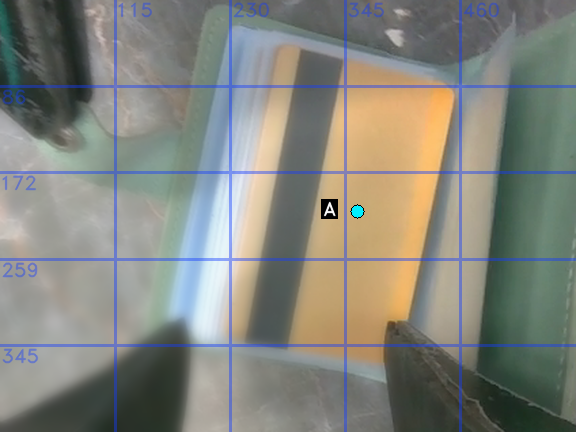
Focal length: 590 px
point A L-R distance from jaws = right by 0.02 meters
